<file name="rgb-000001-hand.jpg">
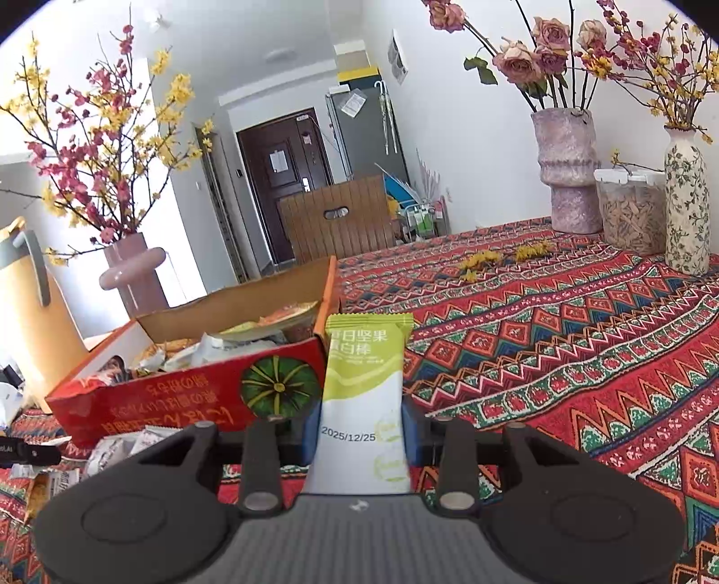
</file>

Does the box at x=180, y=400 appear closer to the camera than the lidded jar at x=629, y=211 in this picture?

Yes

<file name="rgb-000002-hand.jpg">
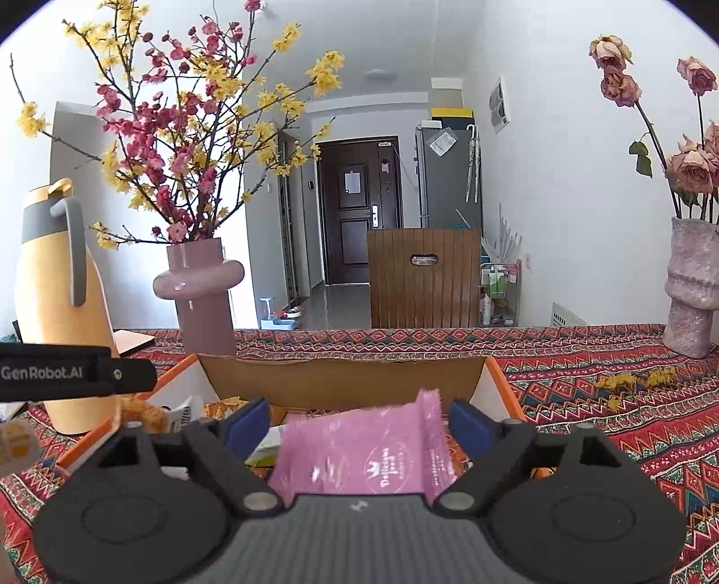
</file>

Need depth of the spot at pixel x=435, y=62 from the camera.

Depth: 2.543 meters.

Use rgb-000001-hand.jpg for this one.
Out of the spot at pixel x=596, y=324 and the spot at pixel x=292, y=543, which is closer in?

That's the spot at pixel x=292, y=543.

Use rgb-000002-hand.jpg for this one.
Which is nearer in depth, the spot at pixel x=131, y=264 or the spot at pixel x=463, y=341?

The nearer one is the spot at pixel x=463, y=341.

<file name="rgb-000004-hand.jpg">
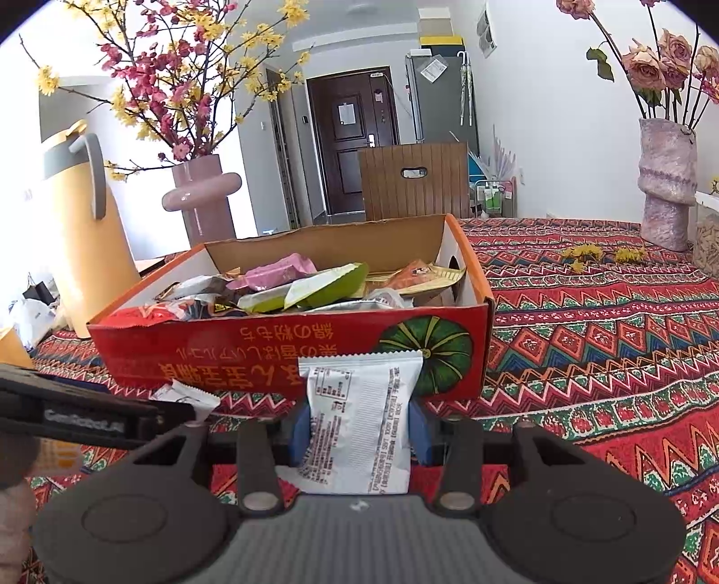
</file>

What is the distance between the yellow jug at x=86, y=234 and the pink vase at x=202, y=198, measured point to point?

0.207 meters or so.

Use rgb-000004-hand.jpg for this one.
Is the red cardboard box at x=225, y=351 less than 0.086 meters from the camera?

No

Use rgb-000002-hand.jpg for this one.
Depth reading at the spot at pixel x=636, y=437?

0.243 meters.

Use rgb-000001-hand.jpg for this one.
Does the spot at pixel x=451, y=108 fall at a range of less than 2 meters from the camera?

Yes

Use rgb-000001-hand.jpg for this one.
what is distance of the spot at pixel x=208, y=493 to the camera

About 0.054 meters.

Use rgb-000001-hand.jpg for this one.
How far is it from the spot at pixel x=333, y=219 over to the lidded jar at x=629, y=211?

Estimated: 1.003 meters.

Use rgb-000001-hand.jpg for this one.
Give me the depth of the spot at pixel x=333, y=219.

I'd estimate 1.194 meters.

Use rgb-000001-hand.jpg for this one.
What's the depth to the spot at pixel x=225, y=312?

Roughly 0.434 meters from the viewpoint.

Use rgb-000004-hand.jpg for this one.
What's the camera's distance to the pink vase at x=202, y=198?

Maybe 0.478 meters.

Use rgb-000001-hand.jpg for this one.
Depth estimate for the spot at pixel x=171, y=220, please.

Approximately 2.489 meters.

